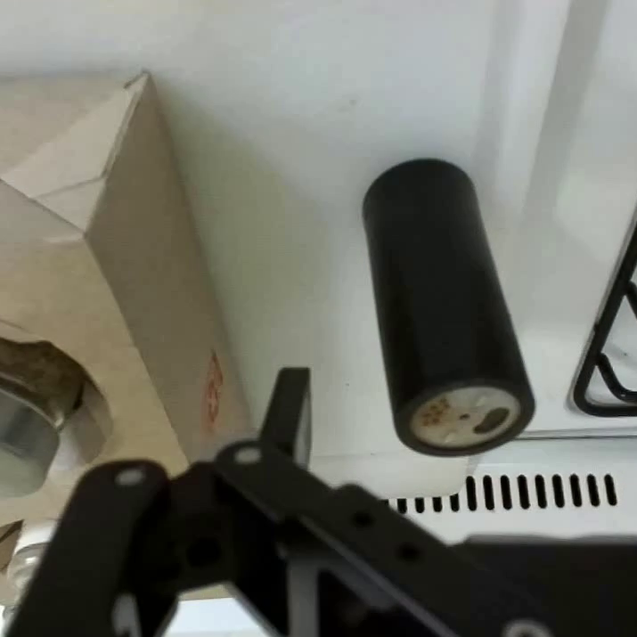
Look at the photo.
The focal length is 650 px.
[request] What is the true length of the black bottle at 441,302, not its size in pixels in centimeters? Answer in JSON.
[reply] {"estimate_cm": 9.6}
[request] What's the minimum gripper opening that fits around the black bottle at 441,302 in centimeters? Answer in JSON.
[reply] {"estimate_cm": 3.6}
